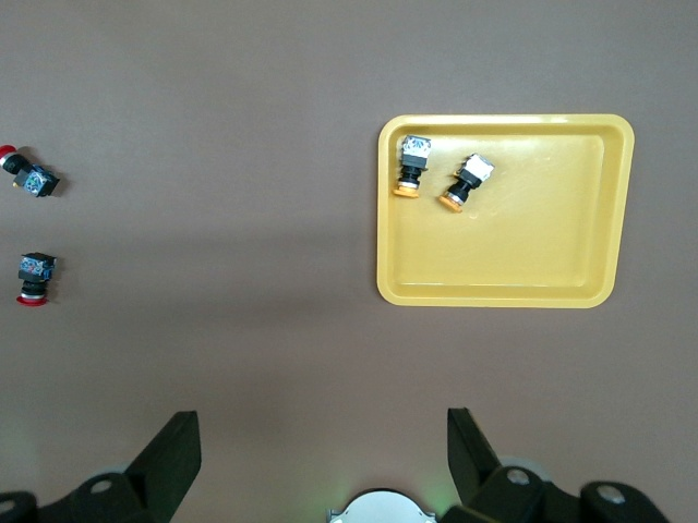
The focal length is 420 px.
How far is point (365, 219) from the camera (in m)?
0.616
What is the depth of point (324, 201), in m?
0.614
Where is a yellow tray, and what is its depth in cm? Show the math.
Position in the image: (534, 239)
Edge pixels: (377, 210), (623, 210)
Span in pixels = 623 - 377 = 246 px
Actual span: about 33.4 cm
Depth = focal length * actual span / span in pixels = 420 * 33.4 / 246 = 57.0 cm
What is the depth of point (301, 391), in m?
0.683
